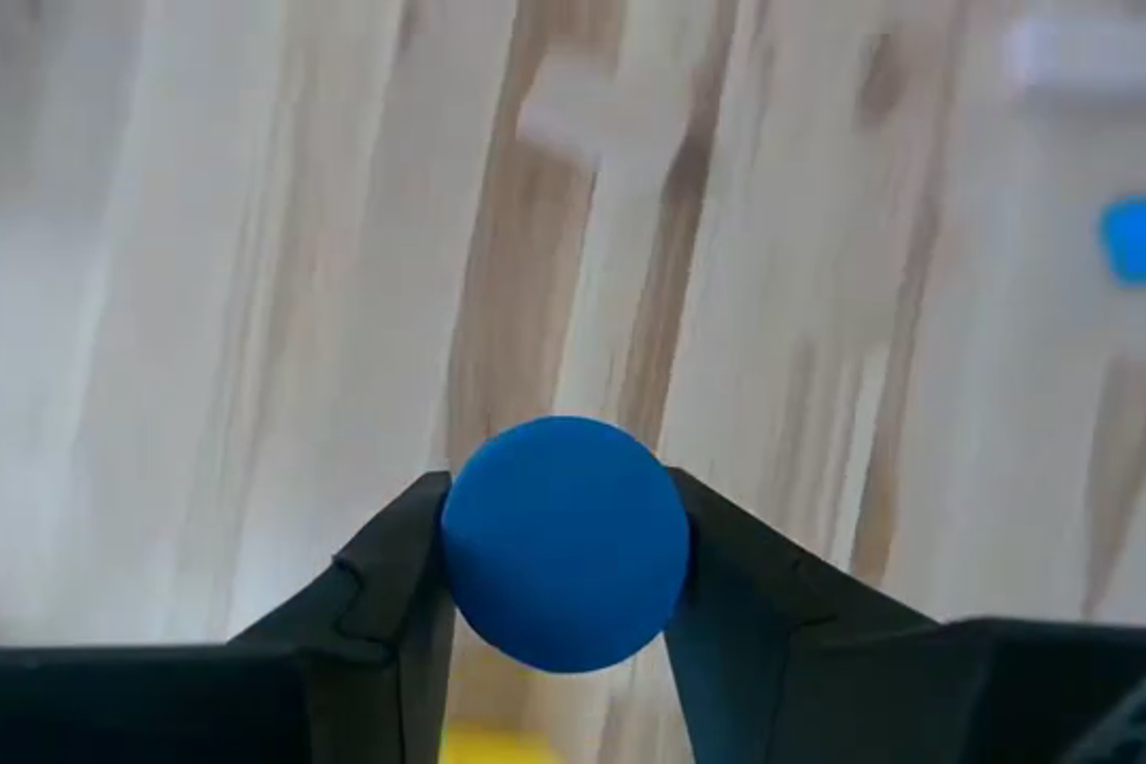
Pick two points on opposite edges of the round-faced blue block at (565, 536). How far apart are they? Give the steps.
Physical size: about 3.1 cm
Edge pixels: (542, 419), (591, 668)
Size in the image = sqrt((591 - 542)^2 + (668 - 419)^2) = 254 px
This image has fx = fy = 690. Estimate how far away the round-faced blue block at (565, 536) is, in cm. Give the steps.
Depth = focal length * physical size / size in the image = 690 * 3.1 / 254 = 8.4 cm
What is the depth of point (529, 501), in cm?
8.5
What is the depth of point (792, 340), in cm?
28.0
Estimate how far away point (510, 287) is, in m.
0.273
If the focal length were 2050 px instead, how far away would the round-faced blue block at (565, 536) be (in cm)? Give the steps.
Depth = focal length * physical size / size in the image = 2050 * 3.1 / 254 = 25.0 cm
